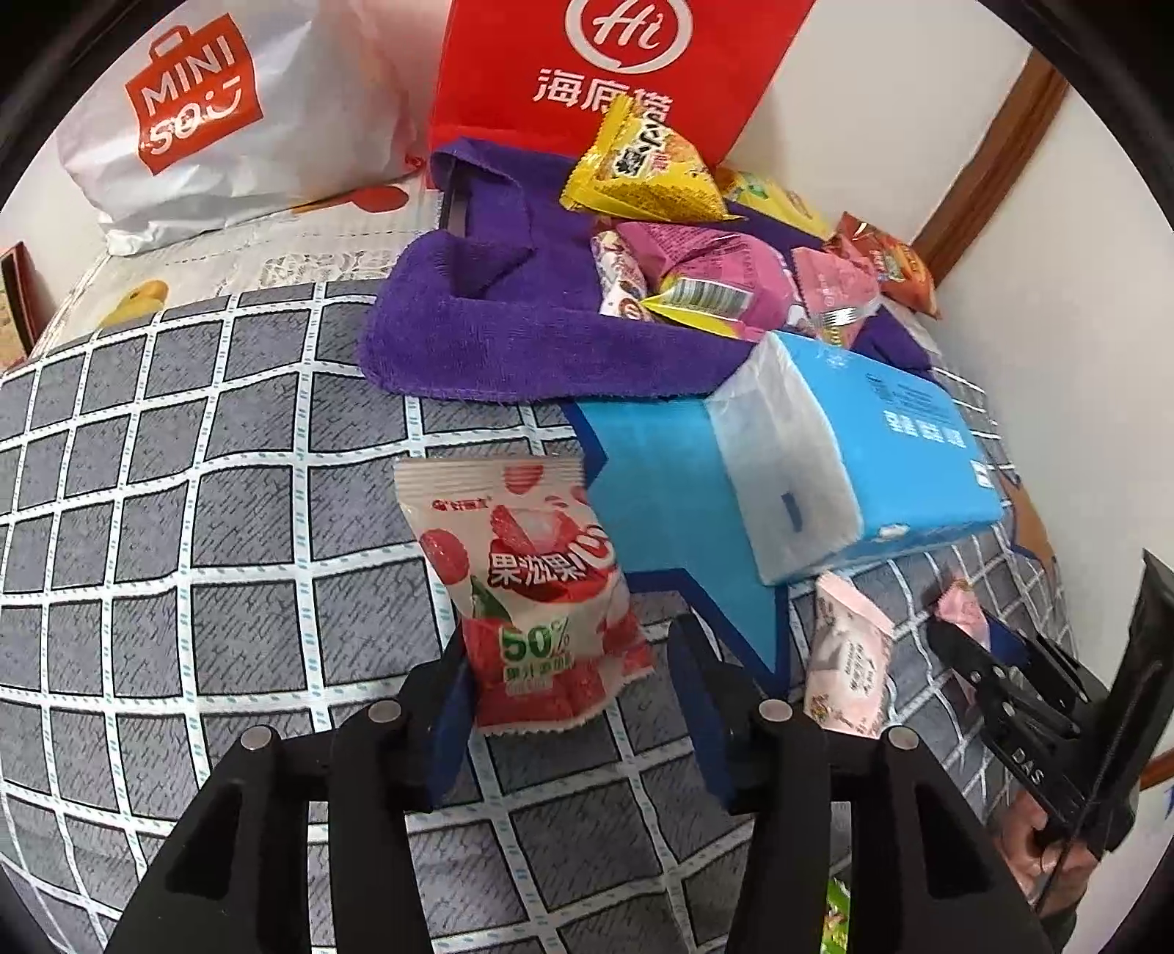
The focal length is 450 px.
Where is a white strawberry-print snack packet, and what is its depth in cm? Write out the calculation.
Pixel: (515, 541)
Endpoints: (482, 459), (576, 724)
Span in pixels = √((576 − 482)² + (724 − 459)²) = 281 px
Physical span ≈ 7.4 cm
Depth = focal length × physical span ÷ span in pixels = 450 × 7.4 ÷ 281 = 11.9 cm
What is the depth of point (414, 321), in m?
0.14
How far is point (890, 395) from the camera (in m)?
0.15
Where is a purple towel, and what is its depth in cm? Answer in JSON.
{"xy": [491, 312], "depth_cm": 13.6}
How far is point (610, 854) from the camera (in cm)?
10.1
